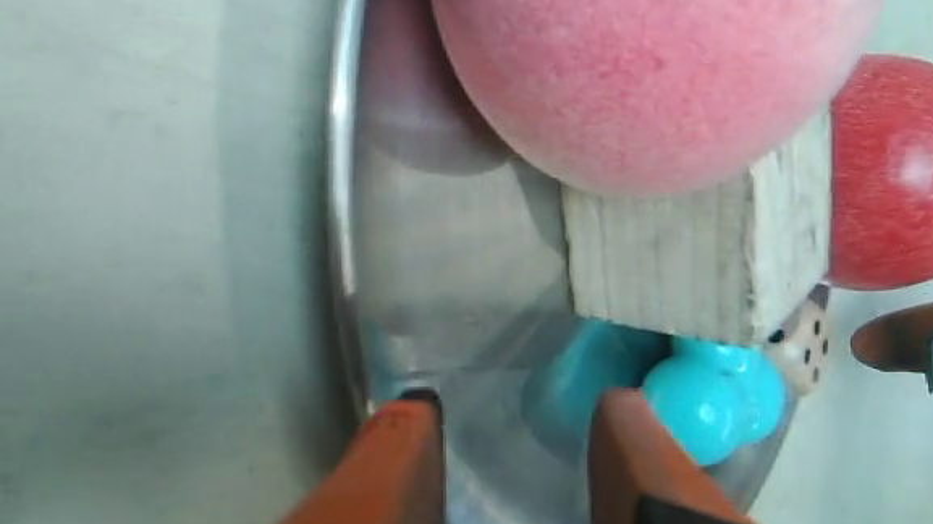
<question>Moving the pink ball at (644, 34) which way, left or right, would make it more off-centre in the picture?</question>
<answer>right</answer>
<question>An arrow drawn on the photo from the pink ball at (644, 34) to the red ball at (917, 133) points which way horizontally, left or right?</question>
<answer>right</answer>
